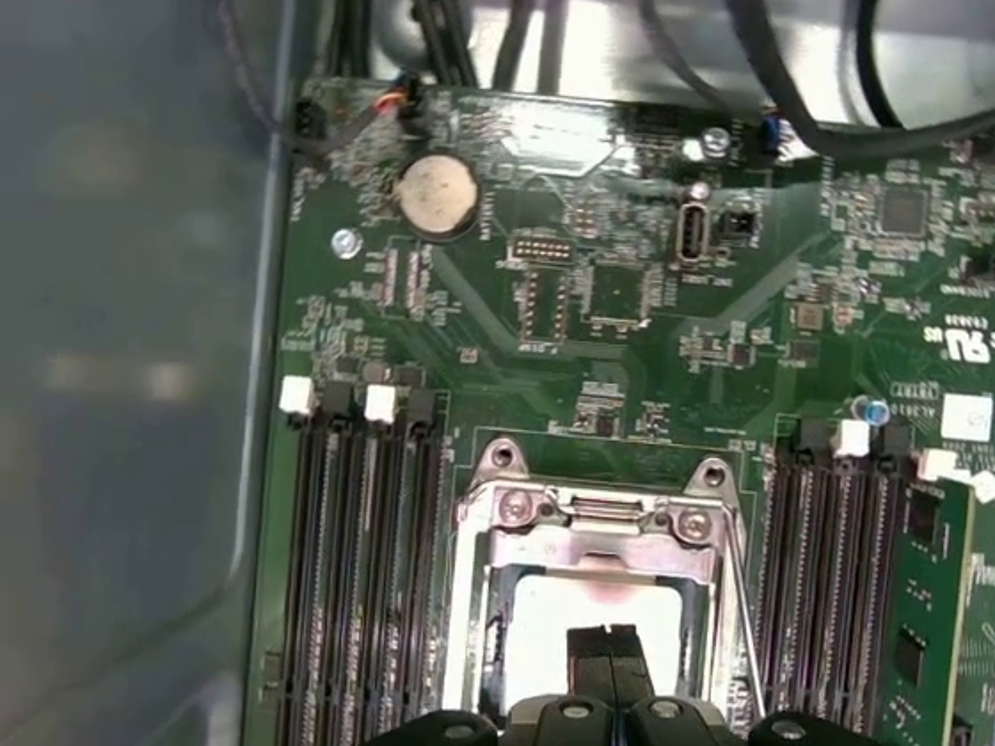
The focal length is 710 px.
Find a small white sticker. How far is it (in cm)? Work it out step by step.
Position in the image: (965, 416)
Endpoints: (943, 415), (992, 420)
Size in the image = √((992 − 943)² + (420 − 415)²) = 49 px
Actual size ≈ 1.4 cm
Distance from the camera = focal length × actual size ÷ size in the image = 710 × 1.4 ÷ 49 = 20.3 cm
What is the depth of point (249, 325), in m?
0.176
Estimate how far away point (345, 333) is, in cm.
18.6
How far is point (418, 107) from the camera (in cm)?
17.2
